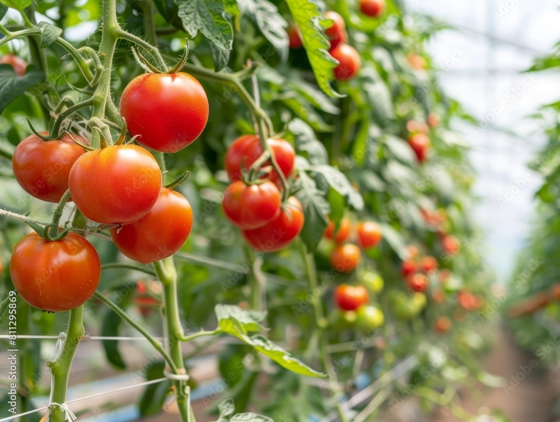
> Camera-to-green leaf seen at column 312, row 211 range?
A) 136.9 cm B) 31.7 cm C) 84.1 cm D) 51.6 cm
C
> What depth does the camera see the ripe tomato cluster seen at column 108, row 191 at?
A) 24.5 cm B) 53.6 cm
B
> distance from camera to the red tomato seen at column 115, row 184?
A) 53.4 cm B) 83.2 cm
A
